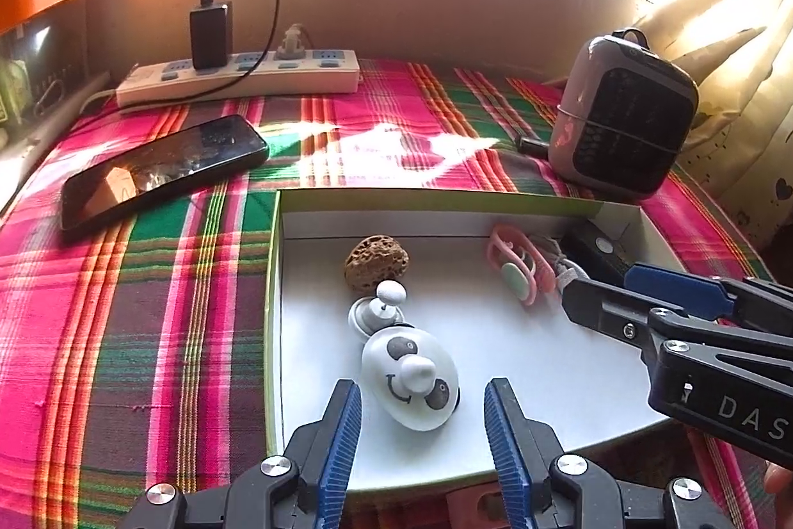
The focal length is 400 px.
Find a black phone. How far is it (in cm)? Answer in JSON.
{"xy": [181, 161], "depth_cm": 22.5}
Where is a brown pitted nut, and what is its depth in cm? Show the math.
Pixel: (376, 260)
Edge pixels: (346, 280), (401, 247)
Span in pixels = sqrt((401 - 346)^2 + (280 - 247)^2) = 64 px
Real span: about 3.0 cm
Distance = focal length * real span / span in pixels = 400 * 3.0 / 64 = 18.8 cm
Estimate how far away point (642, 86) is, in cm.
23.6
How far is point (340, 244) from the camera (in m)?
0.215
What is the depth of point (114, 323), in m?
0.157
